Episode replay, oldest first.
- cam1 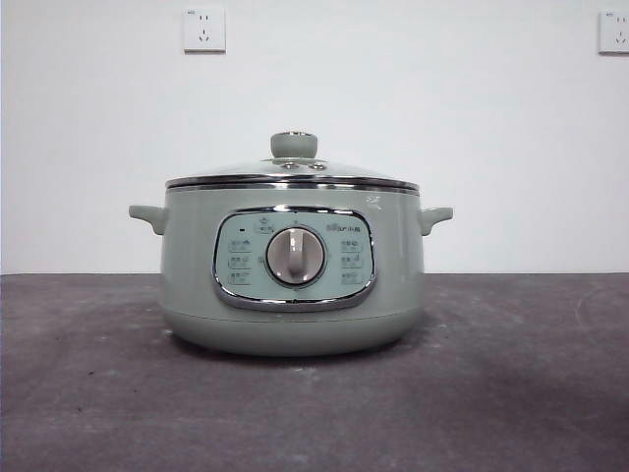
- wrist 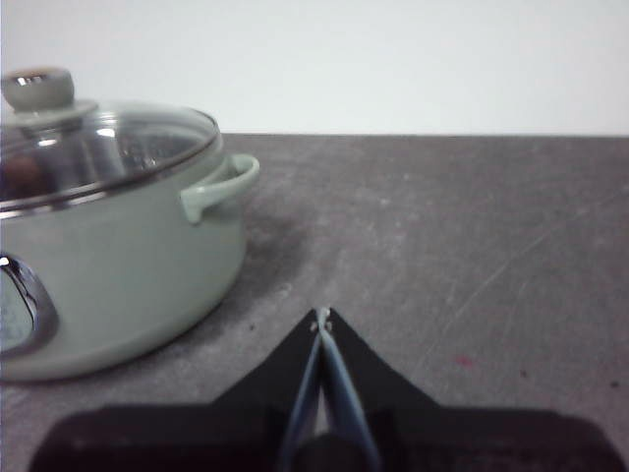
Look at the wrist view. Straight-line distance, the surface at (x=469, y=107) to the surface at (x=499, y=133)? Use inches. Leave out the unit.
2.6
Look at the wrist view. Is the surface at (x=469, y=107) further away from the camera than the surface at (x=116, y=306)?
yep
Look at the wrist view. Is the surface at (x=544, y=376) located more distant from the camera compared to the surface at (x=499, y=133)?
nope
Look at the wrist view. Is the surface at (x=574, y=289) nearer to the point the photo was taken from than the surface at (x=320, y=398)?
nope
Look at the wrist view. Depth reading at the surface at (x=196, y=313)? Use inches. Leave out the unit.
12.8
